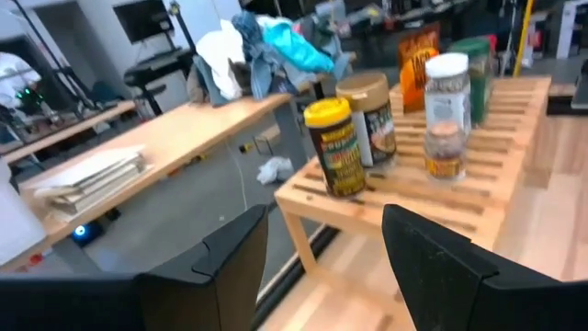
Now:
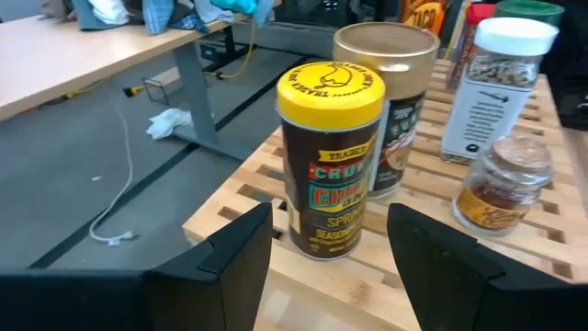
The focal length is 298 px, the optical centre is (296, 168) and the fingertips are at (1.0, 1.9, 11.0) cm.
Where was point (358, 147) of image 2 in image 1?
[339, 133]
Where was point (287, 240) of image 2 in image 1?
[327, 195]
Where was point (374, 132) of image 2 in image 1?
[347, 126]
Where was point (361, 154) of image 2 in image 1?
[342, 136]
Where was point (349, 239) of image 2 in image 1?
[354, 186]
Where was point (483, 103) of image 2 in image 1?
[438, 106]
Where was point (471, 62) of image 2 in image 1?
[426, 84]
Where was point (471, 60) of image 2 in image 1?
[426, 83]
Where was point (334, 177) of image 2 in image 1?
[331, 149]
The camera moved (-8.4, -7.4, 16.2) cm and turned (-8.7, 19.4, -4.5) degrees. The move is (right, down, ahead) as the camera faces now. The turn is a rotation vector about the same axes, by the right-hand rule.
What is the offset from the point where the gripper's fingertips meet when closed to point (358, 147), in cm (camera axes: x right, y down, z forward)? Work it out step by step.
In image 1: (339, 133)
Lens distortion: small
With the camera's turn undone = (339, 133) rotated by (8.7, -19.4, 4.5) degrees = (241, 85)
Disparity in x = 241 - 358 = -117 px
Pixels from centre = 241 - 296 = -55 px
Depth = (focal length · move right - pixels from centre · move ahead) / disparity = (298 · (-8.4) - (-55) · 16.2) / (-117) = (-2503.2 - (-891)) / (-117) = -1612.2 / (-117) = 13.8 cm
Right of the camera = (x - centre x) · depth / focal length = (358 - 296) · 13.8 / 298 = 2.9 cm
Down from the camera = (y - centre y) · depth / focal length = (147 - 168) · 13.8 / 298 = -1.0 cm
Offset = (right, down, depth) - fingertips = (2.9, -1.0, 13.8) - (1.0, 1.9, 11.0) = (1.9, -2.9, 2.8) cm
Is that point where the fingertips would close? no
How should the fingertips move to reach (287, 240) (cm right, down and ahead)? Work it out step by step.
In image 1: (327, 195)
Lens distortion: small
With the camera's turn undone = (327, 195) rotated by (8.7, -19.4, 4.5) degrees = (224, 148)
Disparity in y = 148 - 240 = -92 px
Pixels from centre = 148 - 168 = -20 px
Depth = (focal length · move down - pixels from centre · move ahead) / disparity = (298 · (-7.4) - (-20) · 16.2) / (-92) = (-2205.2 - (-324)) / (-92) = -1881.2 / (-92) = 20.4 cm
Right of the camera = (x - centre x) · depth / focal length = (287 - 296) · 20.4 / 298 = -0.6 cm
Down from the camera = (y - centre y) · depth / focal length = (240 - 168) · 20.4 / 298 = 4.9 cm
Offset = (right, down, depth) - fingertips = (-0.6, 4.9, 20.4) - (1.0, 1.9, 11.0) = (-1.6, 3.0, 9.4) cm
Is that point where the fingertips would close? no
